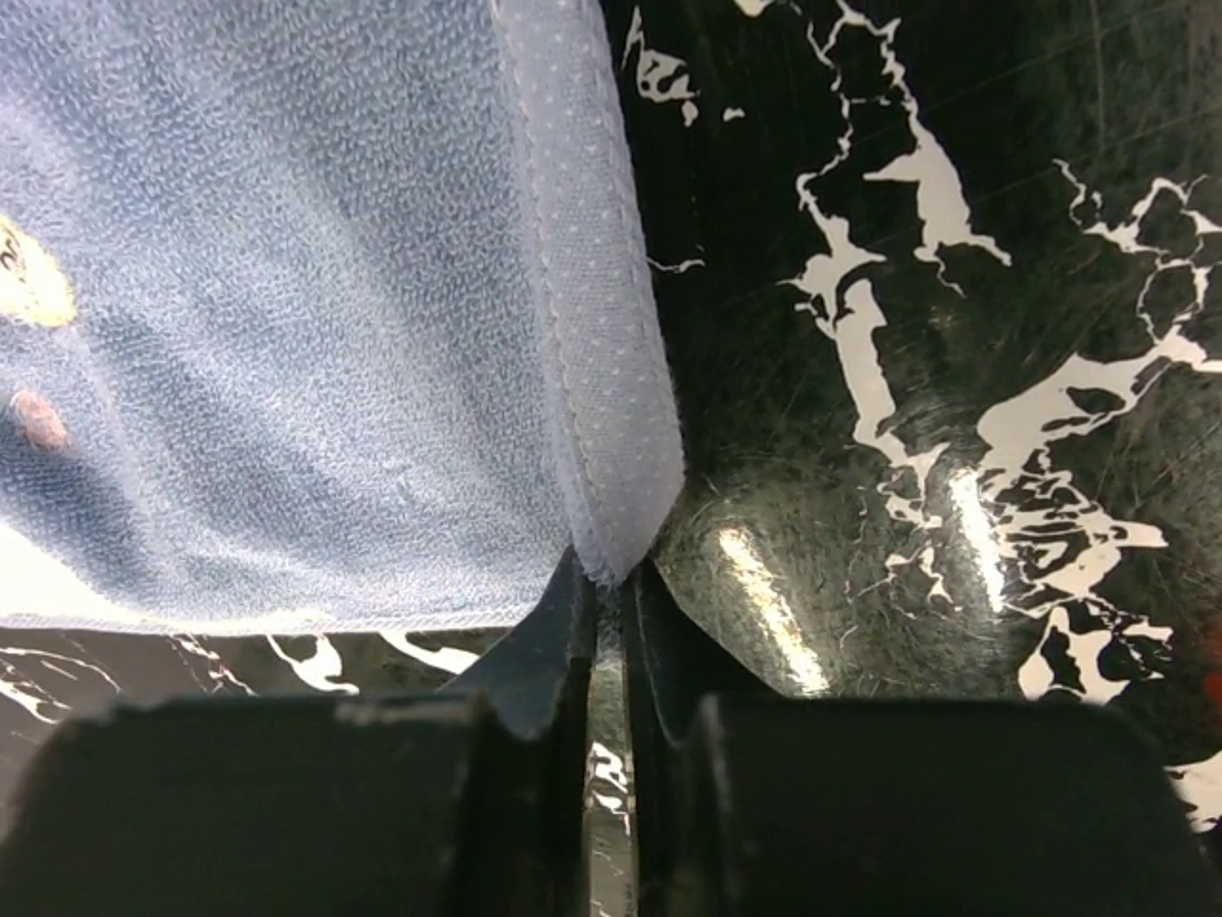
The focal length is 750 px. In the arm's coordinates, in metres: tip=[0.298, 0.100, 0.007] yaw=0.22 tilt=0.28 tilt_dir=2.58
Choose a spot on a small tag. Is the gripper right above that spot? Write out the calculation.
Small tag: at (35, 291)
Where the gripper would land: (609, 564)
Offset right in the picture ≈ -0.101 m
Offset up in the picture ≈ 0.052 m
Picture right, in the arm's axes = (cos(yaw), sin(yaw)) = (cos(0.22), sin(0.22)) = (0.976, 0.218)
Picture up, in the arm's axes = (-sin(yaw), cos(yaw)) = (-0.218, 0.976)
Move = offset right * picture right + offset up * picture up = -0.101 * (0.976, 0.218) + 0.052 * (-0.218, 0.976) = (-0.110, 0.029) m
Goal = tip + move = (0.298, 0.100) + (-0.110, 0.029) = (0.188, 0.129) m
Distance to move = sqrt((-0.110)^2 + 0.029^2) = 0.114 m
Lined up (within 0.02 m)? 0.114 >= 0.02, so no
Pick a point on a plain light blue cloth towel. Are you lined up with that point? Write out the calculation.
Plain light blue cloth towel: at (333, 362)
Where the gripper would land: (609, 564)
Offset right in the picture ≈ -0.048 m
Offset up in the picture ≈ 0.043 m
Picture right, in the arm's axes = (cos(yaw), sin(yaw)) = (cos(0.22), sin(0.22)) = (0.976, 0.218)
Picture up, in the arm's axes = (-sin(yaw), cos(yaw)) = (-0.218, 0.976)
Move = offset right * picture right + offset up * picture up = -0.048 * (0.976, 0.218) + 0.043 * (-0.218, 0.976) = (-0.056, 0.032) m
Goal = tip + move = (0.298, 0.100) + (-0.056, 0.032) = (0.242, 0.132) m
Distance to move = sqrt((-0.056)^2 + 0.032^2) = 0.064 m
Lined up (within 0.02 m)? 0.064 >= 0.02, so no
